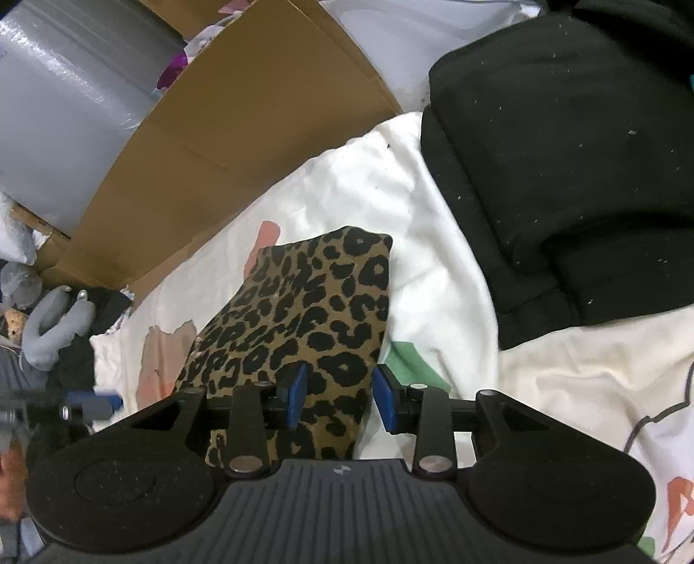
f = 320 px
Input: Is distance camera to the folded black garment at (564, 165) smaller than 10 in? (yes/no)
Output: Yes
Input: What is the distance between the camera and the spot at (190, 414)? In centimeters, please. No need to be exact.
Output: 7 cm
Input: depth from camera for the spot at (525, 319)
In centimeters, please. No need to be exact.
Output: 17 cm
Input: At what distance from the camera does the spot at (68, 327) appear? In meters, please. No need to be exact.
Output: 0.57 m
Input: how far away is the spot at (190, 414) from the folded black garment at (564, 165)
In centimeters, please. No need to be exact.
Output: 23 cm
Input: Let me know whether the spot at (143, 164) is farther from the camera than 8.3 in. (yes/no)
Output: Yes
